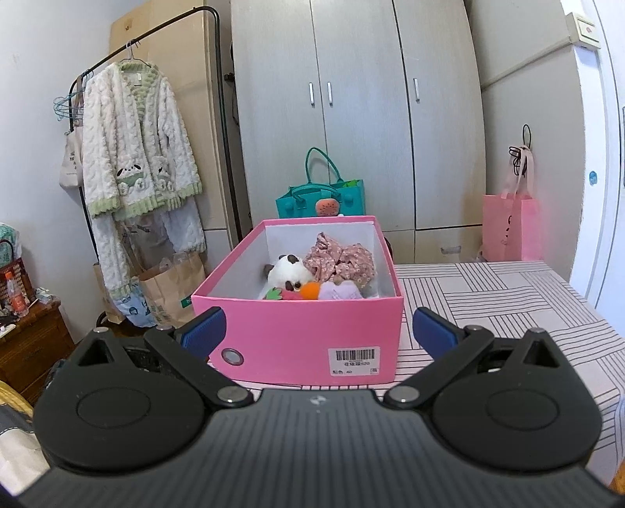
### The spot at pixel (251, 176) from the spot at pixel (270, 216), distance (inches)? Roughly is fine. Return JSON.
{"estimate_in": 8}

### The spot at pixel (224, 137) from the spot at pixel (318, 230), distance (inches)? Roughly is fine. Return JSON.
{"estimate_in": 24}

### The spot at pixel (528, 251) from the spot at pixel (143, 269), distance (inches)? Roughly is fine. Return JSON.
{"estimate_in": 72}

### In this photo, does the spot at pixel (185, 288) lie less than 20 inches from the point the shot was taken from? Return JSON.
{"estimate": false}

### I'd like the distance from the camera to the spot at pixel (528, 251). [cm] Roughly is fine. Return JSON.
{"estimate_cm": 72}

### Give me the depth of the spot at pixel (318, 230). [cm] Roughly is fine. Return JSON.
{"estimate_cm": 52}

